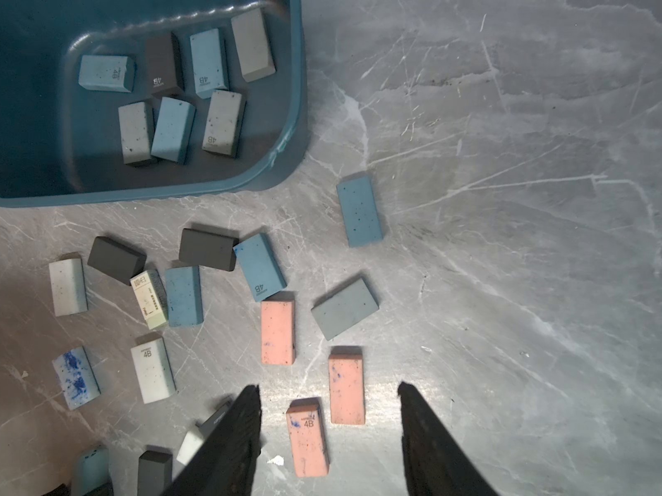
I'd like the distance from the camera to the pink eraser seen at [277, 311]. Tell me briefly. 20.9 cm from the camera.
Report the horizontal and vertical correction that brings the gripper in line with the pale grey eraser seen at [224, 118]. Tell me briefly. Approximately 8.3 cm to the left and 7.2 cm up.
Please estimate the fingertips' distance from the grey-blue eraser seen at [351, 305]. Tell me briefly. Estimated at 10.7 cm.
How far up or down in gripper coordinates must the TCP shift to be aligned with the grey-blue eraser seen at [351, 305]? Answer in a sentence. For the arm to point straight at the grey-blue eraser seen at [351, 305], its up/down shift in the gripper frame is 4.0 cm down.
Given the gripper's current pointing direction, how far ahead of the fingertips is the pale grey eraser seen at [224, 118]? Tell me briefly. Looks like 16.8 cm.
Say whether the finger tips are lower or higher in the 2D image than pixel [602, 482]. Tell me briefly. The finger tips are higher in the 2D image.
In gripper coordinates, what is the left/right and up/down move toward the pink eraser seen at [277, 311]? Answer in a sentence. To center the pink eraser seen at [277, 311] on the tool axis, the gripper moves 4.1 cm to the left and 4.9 cm down.
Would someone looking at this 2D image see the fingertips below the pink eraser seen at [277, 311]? Yes.
